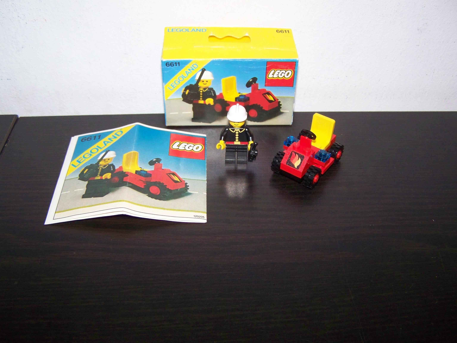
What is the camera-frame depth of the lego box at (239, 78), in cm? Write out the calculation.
Edge pixels: (162, 76), (296, 76)
Real size across the view ~ 10.4 cm
Size in pixels = 296 - 162 = 134 px
Focal length ~ 500 px
Depth = focal length * real size / size in pixels = 500 * 10.4 / 134 = 38.8 cm
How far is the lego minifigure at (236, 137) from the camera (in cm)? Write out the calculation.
Edge pixels: (236, 103), (236, 163)
Real size across the view ~ 4.1 cm
Size in pixels = 163 - 103 = 60 px
Depth = focal length * real size / size in pixels = 500 * 4.1 / 60 = 34.2 cm
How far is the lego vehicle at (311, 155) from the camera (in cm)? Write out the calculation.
Edge pixels: (334, 120), (281, 174)
Real size across the view ~ 5.2 cm
Size in pixels = sqrt((334 - 281)**2 + (174 - 120)**2) = 76 px
Depth = focal length * real size / size in pixels = 500 * 5.2 / 76 = 34.2 cm
